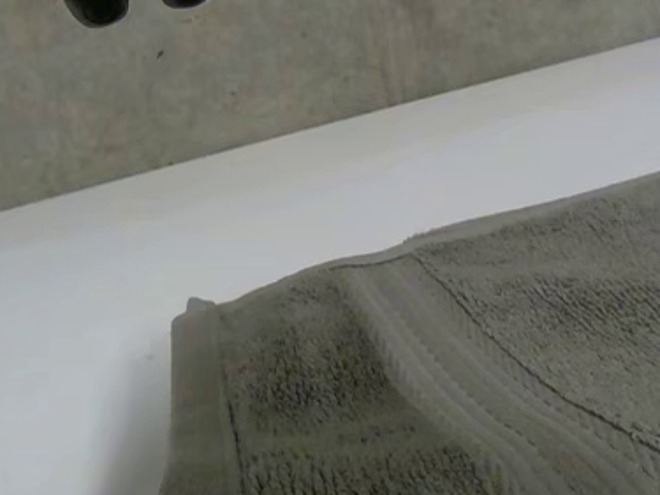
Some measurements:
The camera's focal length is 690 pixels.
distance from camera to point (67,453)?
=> 0.259 metres.
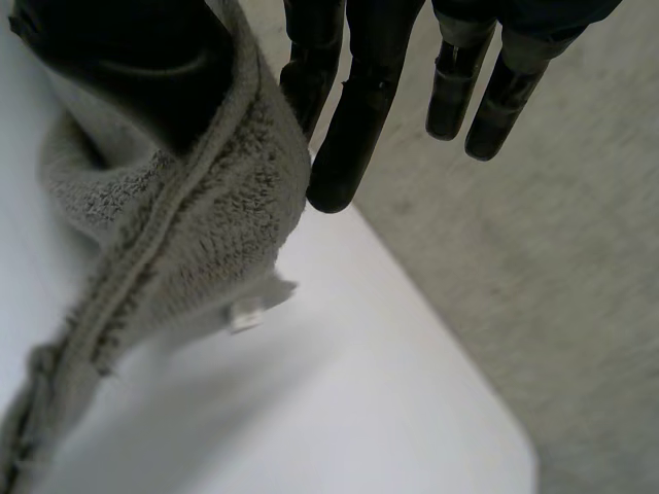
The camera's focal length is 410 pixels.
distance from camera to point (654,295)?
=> 0.549 metres.
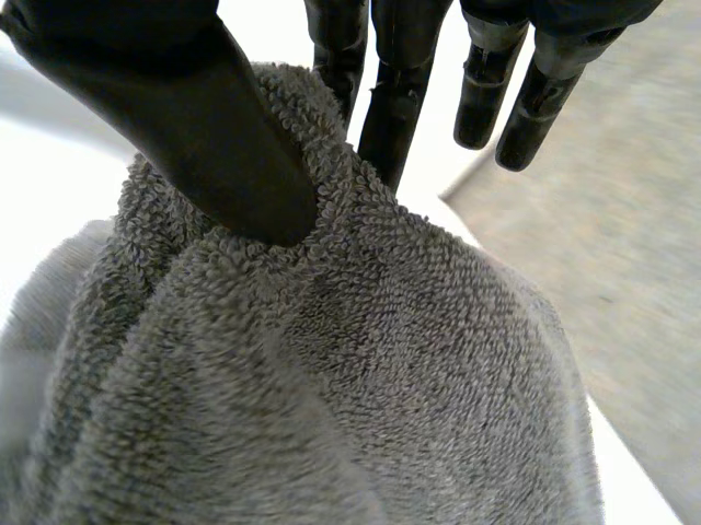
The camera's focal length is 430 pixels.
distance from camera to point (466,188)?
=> 0.857 metres.
